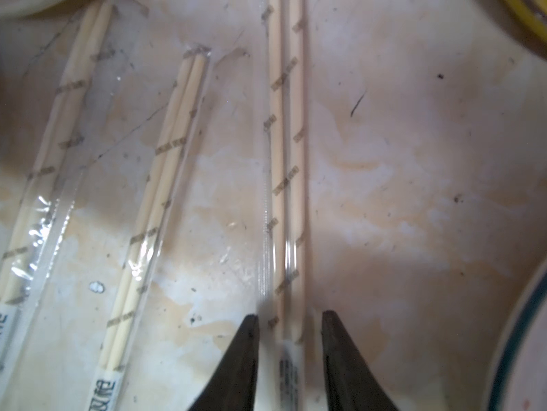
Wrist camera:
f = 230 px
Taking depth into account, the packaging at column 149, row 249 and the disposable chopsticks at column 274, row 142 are 7.2 centimeters apart.
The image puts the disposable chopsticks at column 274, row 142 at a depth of 9.7 centimeters.
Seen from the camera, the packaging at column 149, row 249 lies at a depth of 10.8 centimeters.
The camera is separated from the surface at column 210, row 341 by 10.8 centimeters.
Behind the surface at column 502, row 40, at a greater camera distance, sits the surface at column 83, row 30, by 2.4 centimeters.
